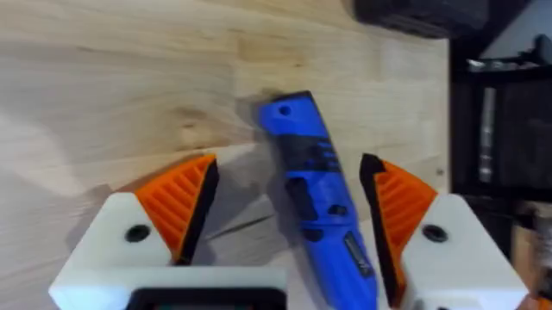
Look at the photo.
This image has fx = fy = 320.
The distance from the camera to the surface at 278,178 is 24.3cm.
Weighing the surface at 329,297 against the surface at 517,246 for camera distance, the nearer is the surface at 329,297.
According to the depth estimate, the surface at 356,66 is 29.7cm from the camera.
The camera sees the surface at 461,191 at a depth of 118.6cm.
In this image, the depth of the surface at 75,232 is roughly 16.0cm.
